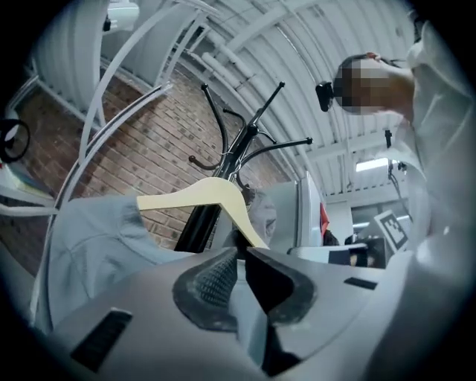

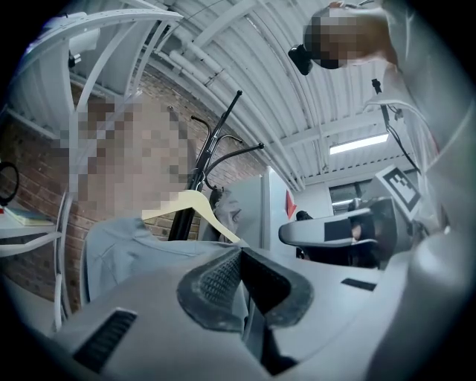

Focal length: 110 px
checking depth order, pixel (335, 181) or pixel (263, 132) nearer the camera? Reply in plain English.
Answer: Pixel (263, 132) is nearer the lens.
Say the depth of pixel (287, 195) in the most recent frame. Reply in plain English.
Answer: I'd estimate 26.5 inches.
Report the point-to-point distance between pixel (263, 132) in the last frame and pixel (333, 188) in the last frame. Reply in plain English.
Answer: Close to 112.1 inches.
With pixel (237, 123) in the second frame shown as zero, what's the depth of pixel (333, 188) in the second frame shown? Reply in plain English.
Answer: It's 58.3 inches deeper.
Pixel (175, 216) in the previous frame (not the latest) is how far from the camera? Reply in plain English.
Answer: The depth is 23.9 inches.
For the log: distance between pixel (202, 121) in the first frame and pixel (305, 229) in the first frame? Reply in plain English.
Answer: Around 41.0 inches, point to point.
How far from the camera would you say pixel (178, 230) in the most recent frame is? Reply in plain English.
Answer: Looks like 11.5 inches.
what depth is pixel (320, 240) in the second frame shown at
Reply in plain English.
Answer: Pixel (320, 240) in the second frame shown sits about 3.3 inches away.
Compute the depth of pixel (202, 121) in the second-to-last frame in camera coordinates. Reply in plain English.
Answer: I'd say 33.3 inches.
